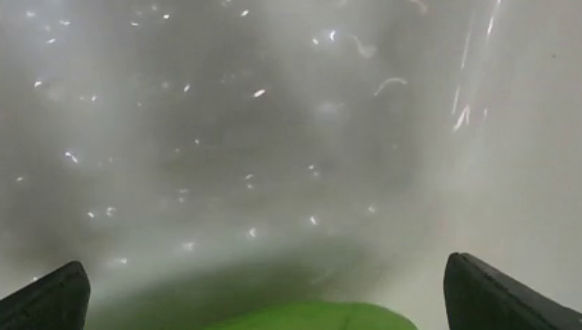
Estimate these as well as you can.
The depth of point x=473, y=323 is 0.13 m.
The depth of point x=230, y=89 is 0.13 m.
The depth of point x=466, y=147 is 0.16 m.
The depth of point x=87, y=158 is 0.13 m.
